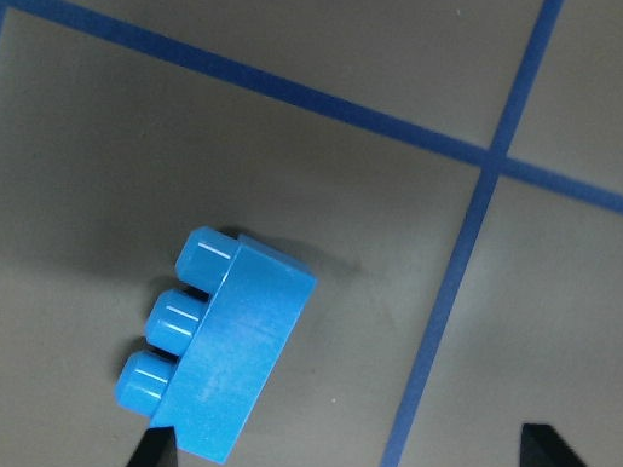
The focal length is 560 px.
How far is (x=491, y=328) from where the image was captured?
0.291 m

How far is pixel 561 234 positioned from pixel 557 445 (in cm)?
17.9

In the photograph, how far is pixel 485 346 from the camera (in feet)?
0.960

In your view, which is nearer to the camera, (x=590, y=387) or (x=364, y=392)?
(x=364, y=392)

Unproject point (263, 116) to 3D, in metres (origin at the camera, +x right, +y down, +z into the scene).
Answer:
(-0.022, -0.053, 0.255)

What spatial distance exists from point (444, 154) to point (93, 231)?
0.548 ft

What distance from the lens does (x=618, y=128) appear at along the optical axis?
28.4 cm

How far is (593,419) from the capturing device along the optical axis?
12.20 inches

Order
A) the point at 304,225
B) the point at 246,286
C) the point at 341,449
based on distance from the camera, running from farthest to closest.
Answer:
the point at 341,449 > the point at 304,225 > the point at 246,286

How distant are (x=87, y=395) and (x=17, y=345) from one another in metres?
0.039

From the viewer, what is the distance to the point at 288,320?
0.244 metres

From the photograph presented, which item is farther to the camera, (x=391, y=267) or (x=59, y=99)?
(x=391, y=267)

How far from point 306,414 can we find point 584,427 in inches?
6.16

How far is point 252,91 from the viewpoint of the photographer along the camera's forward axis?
25.2 cm

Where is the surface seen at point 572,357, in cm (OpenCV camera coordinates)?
(14.0, 6.7, 30.2)

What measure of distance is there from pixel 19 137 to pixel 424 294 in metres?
0.200

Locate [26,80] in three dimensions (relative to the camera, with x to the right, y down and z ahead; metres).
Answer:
(-0.121, -0.065, 0.237)

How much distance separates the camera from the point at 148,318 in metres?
0.263

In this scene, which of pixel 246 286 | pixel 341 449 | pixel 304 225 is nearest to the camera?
pixel 246 286

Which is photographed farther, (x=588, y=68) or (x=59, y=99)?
(x=588, y=68)

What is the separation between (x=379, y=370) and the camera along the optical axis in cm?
28.5

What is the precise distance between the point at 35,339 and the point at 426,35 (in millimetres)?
228

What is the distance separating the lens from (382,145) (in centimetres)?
26.6
